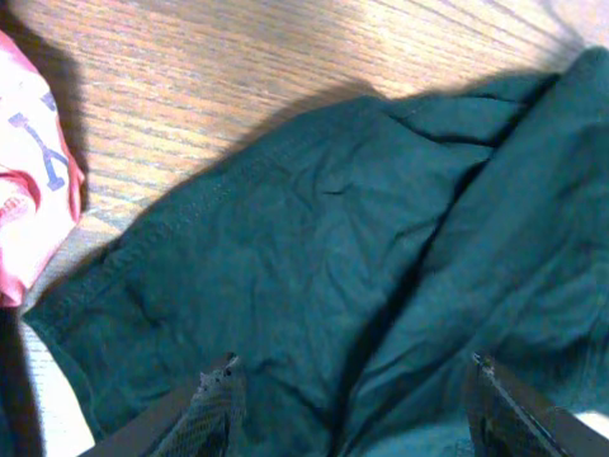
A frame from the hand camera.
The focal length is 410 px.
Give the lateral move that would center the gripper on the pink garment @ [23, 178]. 6.7 inches to the left
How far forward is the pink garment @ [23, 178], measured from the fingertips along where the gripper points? ~5.0 inches
